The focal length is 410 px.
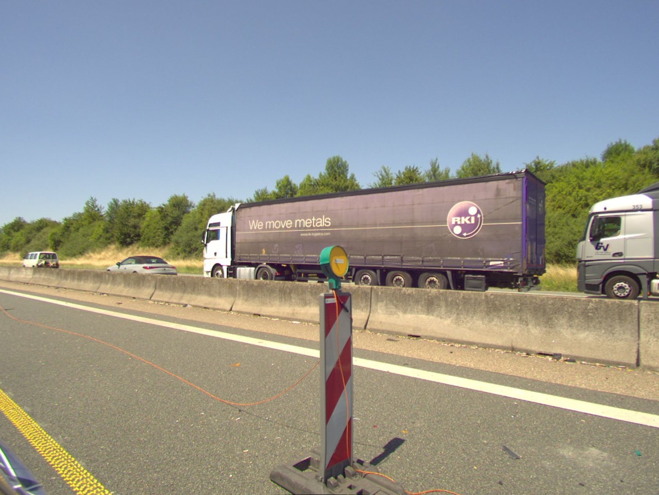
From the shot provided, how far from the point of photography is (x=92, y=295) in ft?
48.9

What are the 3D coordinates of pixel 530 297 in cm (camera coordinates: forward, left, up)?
(592, -289, -70)

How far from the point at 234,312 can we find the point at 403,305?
4430 millimetres

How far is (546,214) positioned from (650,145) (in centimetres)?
2117

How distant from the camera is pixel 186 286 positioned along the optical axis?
11536 mm

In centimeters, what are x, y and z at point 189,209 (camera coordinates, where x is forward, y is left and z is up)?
(6034, 2062, 546)

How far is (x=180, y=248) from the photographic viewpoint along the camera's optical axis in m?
50.6

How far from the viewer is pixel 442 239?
538 inches

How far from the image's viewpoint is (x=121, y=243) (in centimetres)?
6635

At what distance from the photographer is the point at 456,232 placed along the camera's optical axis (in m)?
13.4

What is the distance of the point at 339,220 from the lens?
16.4m

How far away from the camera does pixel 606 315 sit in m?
5.34

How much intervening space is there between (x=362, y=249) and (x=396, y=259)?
1507mm

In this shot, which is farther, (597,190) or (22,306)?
(22,306)

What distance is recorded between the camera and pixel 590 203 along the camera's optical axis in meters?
11.0

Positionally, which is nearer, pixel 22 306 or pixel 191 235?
pixel 22 306

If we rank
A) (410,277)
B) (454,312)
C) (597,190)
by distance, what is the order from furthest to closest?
1. (410,277)
2. (597,190)
3. (454,312)

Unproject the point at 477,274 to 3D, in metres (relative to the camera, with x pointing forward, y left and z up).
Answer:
(13.49, -4.84, -0.86)

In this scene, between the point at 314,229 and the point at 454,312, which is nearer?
the point at 454,312

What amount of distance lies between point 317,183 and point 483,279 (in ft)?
133

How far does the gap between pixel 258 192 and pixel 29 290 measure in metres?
43.0

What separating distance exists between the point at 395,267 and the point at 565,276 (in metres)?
5.26

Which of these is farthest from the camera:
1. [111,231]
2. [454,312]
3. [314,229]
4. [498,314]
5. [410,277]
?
[111,231]
